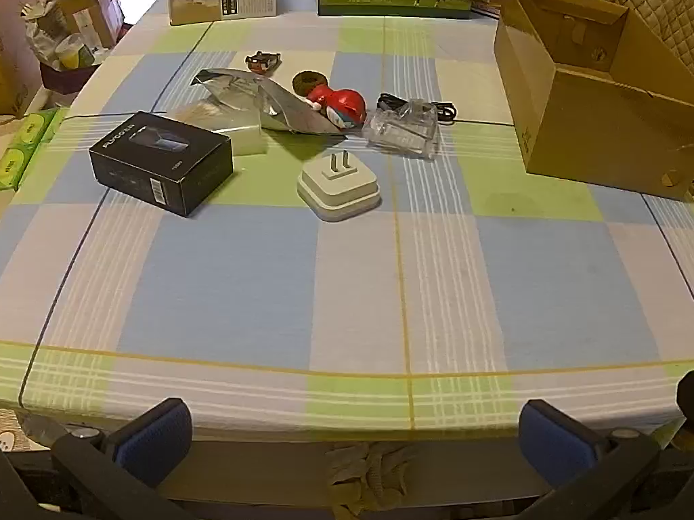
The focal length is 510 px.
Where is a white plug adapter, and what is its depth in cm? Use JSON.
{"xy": [338, 185], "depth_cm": 44.2}
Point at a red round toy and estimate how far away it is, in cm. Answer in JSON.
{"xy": [342, 105], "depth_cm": 52.7}
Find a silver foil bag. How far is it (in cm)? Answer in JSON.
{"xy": [262, 100], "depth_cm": 51.5}
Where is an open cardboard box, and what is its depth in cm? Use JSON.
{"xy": [601, 95], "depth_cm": 43.7}
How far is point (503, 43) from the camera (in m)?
0.652
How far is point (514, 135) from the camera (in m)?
0.573
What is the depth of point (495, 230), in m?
0.460
